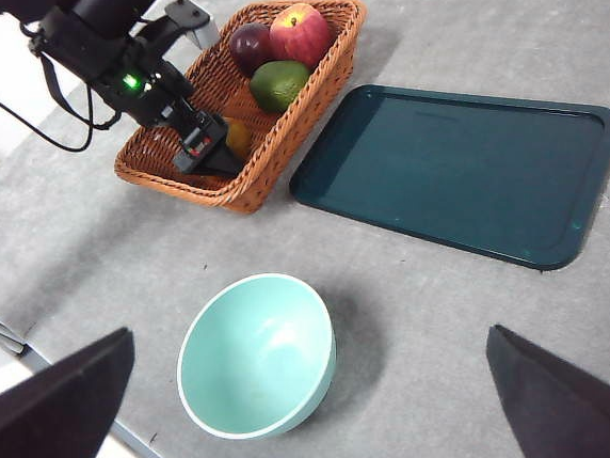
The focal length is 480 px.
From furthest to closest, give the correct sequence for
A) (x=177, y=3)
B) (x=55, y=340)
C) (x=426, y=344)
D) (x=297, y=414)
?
(x=55, y=340) > (x=177, y=3) > (x=426, y=344) > (x=297, y=414)

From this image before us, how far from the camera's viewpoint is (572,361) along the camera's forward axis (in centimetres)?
31.4

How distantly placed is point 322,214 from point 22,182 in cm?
48.6

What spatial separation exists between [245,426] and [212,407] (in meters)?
0.03

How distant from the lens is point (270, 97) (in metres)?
0.52

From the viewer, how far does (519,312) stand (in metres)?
0.34

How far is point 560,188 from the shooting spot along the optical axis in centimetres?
38.1

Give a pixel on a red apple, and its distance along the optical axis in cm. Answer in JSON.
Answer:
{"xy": [300, 34], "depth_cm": 51.6}

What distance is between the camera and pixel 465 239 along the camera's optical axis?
38.6cm

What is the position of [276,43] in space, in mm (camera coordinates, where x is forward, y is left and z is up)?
(532, 31, 205)

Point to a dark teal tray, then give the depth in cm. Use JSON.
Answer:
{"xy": [462, 168], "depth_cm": 42.7}

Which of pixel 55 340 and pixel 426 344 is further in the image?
pixel 55 340

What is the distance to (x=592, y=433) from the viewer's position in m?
0.08

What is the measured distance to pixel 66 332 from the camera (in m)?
0.50

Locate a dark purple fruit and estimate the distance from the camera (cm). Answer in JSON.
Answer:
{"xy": [250, 46], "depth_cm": 55.6}

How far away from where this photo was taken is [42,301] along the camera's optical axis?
538 millimetres

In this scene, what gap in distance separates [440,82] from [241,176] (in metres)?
0.23

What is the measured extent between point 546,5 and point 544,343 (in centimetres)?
37.3

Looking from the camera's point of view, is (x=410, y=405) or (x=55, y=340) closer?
(x=410, y=405)

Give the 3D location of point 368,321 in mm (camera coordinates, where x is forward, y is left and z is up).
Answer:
(383, -51, -74)
